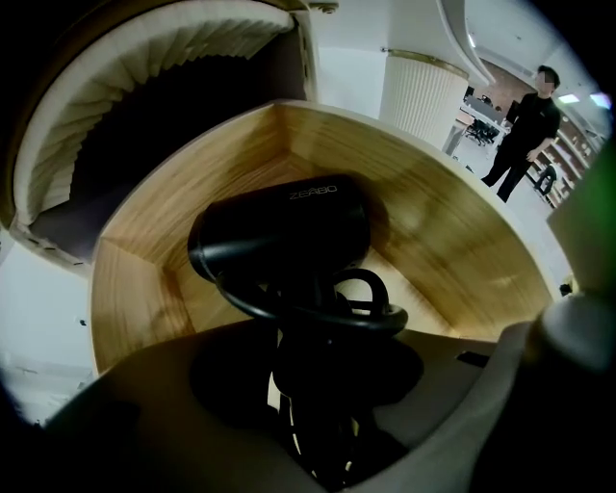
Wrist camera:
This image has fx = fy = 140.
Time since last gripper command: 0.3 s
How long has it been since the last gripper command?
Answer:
It has been 0.3 s since the last gripper command.
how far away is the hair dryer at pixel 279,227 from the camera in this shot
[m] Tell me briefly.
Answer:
It's 0.098 m away.
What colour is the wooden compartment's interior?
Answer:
Light yellowish brown
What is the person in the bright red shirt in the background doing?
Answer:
The person in the background is wearing a black shirt, not a red one, and is standing.
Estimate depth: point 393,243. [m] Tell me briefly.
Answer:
Roughly 0.110 m from the viewpoint.
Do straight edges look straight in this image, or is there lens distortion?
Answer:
The image has strong wide-angle distortion, with edges curving and dark corners.
